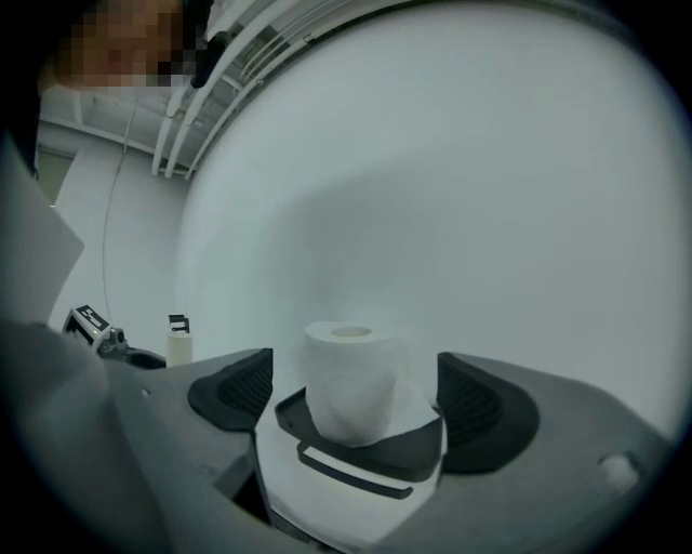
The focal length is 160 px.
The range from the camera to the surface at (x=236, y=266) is 14.8 inches.
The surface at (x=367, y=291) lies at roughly 8.0 inches from the camera.
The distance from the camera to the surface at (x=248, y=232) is 14.2 inches.
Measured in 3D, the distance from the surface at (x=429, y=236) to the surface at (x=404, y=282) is 2.4 inches.
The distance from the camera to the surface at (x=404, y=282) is 7.1 inches.
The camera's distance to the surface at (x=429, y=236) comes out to 6.7 inches.
